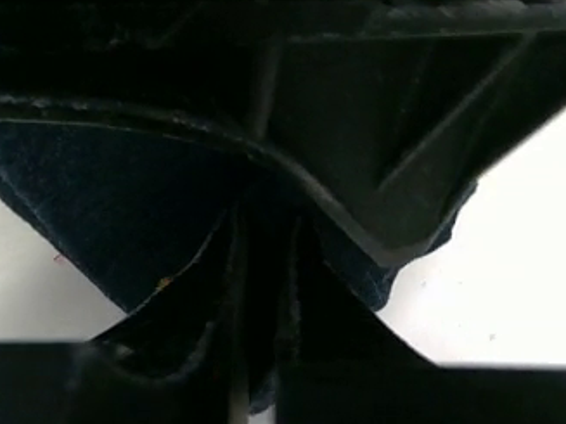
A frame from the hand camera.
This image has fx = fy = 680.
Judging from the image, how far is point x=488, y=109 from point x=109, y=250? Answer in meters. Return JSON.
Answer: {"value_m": 0.084}
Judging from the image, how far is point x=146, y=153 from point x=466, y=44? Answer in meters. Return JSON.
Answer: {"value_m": 0.072}
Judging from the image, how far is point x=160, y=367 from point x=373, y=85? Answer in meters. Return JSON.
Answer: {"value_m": 0.054}
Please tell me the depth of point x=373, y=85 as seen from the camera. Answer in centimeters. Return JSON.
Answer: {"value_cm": 10.2}
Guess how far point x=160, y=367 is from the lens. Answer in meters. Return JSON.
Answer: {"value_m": 0.070}
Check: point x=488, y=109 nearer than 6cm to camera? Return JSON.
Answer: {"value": false}
